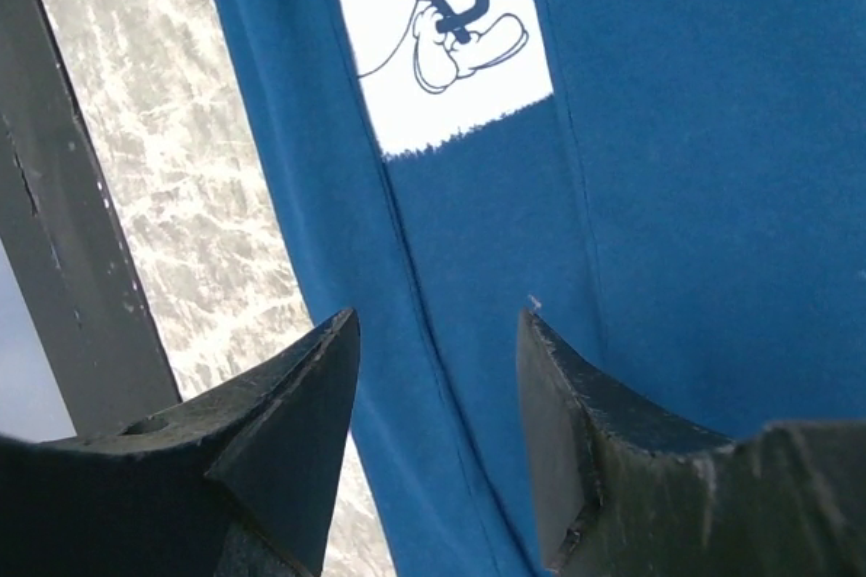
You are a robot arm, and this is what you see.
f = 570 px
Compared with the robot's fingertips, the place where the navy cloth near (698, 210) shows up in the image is higher.
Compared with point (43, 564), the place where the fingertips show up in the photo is higher.
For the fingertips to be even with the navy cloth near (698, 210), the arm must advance 2.3 in.
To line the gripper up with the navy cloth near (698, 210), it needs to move 3.5 in to the right.
